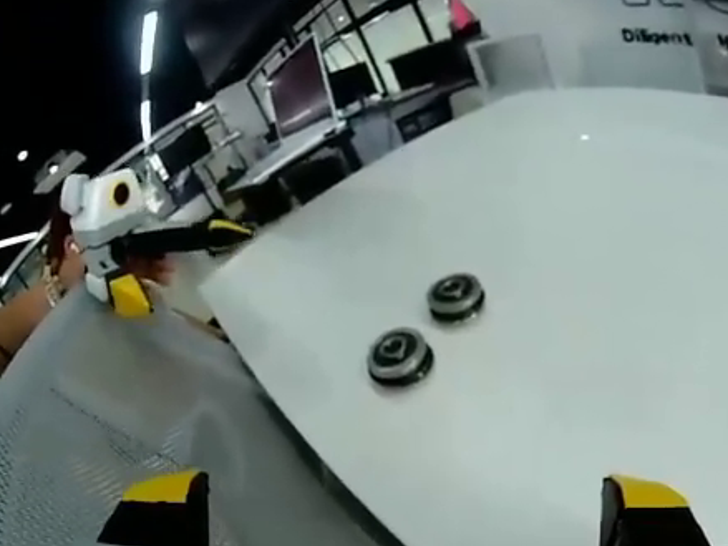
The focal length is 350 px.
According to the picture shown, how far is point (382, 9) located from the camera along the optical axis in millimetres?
3030

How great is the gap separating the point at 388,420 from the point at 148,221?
1.000ft

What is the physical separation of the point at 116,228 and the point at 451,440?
13.40 inches

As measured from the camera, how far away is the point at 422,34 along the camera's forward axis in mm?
2986

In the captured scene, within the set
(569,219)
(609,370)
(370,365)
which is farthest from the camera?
(569,219)

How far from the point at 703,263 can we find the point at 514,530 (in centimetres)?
24.4

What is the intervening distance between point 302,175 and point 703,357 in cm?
317.2

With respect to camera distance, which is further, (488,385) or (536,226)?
(536,226)

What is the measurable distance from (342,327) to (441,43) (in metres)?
3.29

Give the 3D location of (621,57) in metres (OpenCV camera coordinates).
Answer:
(0.903, -0.842, 0.852)

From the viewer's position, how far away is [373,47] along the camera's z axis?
11.286 ft

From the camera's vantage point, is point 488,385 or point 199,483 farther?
point 488,385

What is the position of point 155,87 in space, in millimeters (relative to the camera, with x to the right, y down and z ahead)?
(-2653, -2340, 3351)

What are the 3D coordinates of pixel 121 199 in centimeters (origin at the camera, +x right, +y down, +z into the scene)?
(-24.0, -7.6, 28.1)

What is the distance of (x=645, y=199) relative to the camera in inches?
10.68

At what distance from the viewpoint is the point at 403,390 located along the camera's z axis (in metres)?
0.22

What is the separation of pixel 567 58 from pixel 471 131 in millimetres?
1971

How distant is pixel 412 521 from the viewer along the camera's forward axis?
0.14 meters

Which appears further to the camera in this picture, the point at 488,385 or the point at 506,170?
the point at 506,170

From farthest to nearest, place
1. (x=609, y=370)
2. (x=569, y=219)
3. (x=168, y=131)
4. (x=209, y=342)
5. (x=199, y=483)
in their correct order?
(x=168, y=131) → (x=209, y=342) → (x=569, y=219) → (x=609, y=370) → (x=199, y=483)

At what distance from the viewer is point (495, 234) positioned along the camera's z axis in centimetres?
32.9

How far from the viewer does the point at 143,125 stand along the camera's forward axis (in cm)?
384.8

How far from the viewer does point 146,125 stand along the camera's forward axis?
3.88 metres
